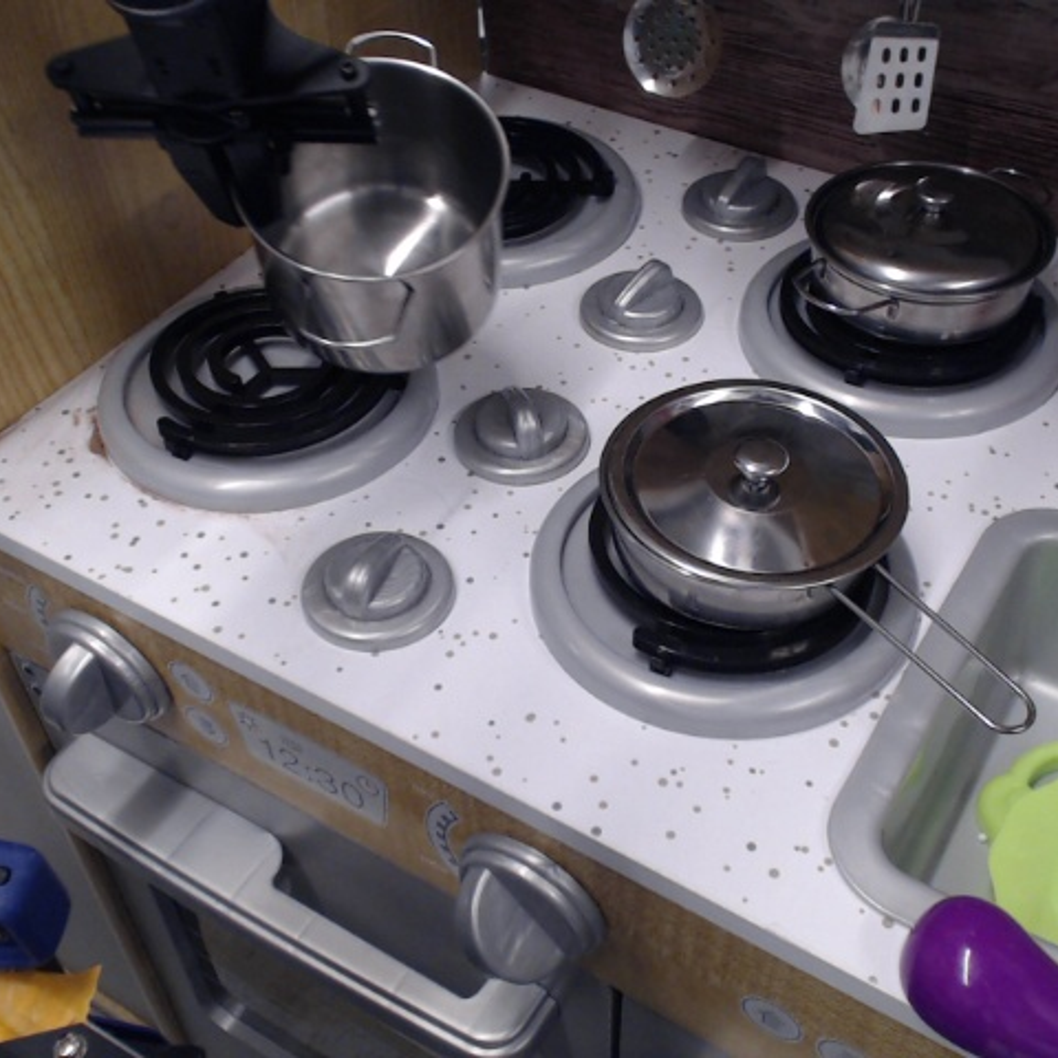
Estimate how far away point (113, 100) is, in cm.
44.8
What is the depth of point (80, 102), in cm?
44.2
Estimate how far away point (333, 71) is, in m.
0.428
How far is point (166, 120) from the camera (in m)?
0.440
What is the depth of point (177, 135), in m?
0.440
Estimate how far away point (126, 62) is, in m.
0.431
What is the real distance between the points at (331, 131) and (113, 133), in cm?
7.5
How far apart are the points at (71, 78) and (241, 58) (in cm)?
5.7
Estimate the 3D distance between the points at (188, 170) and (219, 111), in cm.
2.4
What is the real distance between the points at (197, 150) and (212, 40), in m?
0.051
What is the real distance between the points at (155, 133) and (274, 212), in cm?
5.2
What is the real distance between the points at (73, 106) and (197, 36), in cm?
7.2
